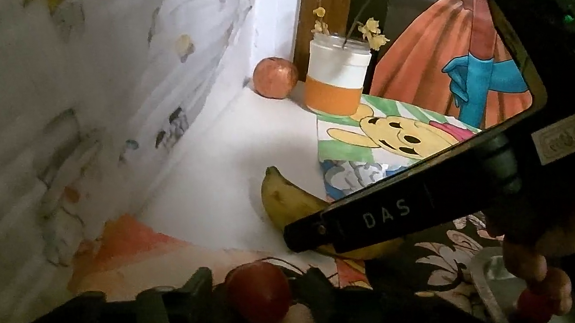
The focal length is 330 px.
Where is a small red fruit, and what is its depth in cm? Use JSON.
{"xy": [258, 299], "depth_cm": 14.5}
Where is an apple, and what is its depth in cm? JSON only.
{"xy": [275, 77], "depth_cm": 42.6}
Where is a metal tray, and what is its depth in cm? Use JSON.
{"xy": [492, 286], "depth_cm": 18.2}
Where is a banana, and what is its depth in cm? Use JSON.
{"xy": [290, 203], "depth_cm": 20.7}
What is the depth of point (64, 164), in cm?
9.7
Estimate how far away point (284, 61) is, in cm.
43.3
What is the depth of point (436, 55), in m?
0.603
